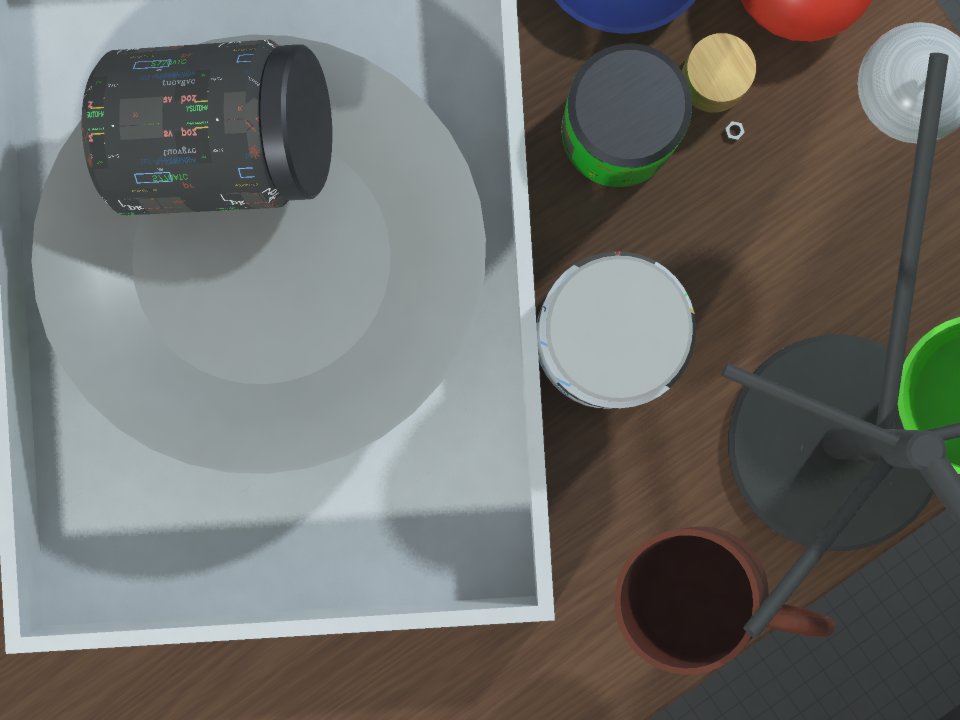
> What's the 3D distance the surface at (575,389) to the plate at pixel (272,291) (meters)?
0.19
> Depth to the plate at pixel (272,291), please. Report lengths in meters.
1.36
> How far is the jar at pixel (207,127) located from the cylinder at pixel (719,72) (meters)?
0.30
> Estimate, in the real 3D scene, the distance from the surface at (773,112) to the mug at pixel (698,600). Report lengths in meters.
0.31
